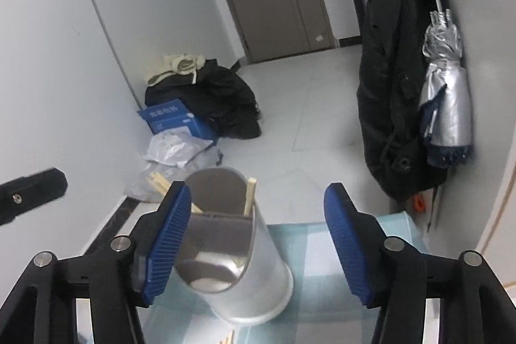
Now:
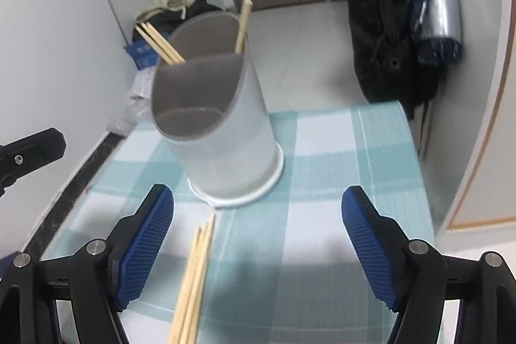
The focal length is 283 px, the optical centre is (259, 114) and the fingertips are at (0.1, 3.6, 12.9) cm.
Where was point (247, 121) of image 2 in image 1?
[260, 263]
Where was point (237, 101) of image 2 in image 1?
[251, 253]
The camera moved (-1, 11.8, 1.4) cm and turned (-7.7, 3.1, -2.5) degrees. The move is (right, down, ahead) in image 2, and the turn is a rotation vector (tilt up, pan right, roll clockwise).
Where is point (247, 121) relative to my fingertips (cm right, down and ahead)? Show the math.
In image 1: (260, 263)
Lens distortion: too large to triangulate
Depth ≈ 24.9 cm
Right of the camera = (x - centre x) * depth / focal length = (247 - 259) * 24.9 / 283 = -1.1 cm
Down from the camera = (y - centre y) * depth / focal length = (121 - 114) * 24.9 / 283 = 0.6 cm
Offset = (right, down, depth) - fingertips = (-1.1, 0.6, 24.9) - (0.1, 3.6, 12.9) = (-1.2, -3.0, 12.0) cm
Is that point where the fingertips would close? no
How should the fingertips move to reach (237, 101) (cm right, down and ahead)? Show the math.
In image 1: (251, 253)
Lens distortion: too large to triangulate
Depth ≈ 23.2 cm
Right of the camera = (x - centre x) * depth / focal length = (237 - 259) * 23.2 / 283 = -1.8 cm
Down from the camera = (y - centre y) * depth / focal length = (101 - 114) * 23.2 / 283 = -1.1 cm
Offset = (right, down, depth) - fingertips = (-1.8, -1.1, 23.2) - (0.1, 3.6, 12.9) = (-1.9, -4.7, 10.3) cm
Is that point where the fingertips would close? no
